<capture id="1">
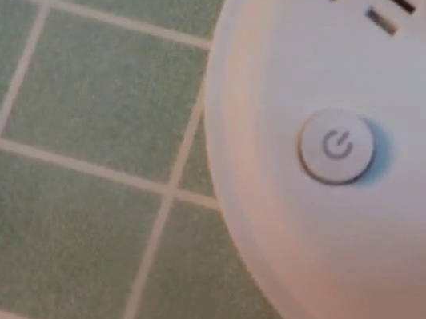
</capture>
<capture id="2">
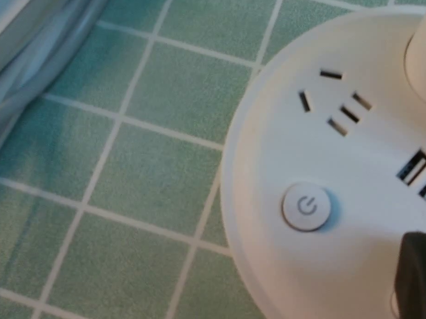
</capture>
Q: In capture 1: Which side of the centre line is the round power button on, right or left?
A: Right
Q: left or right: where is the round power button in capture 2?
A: Right
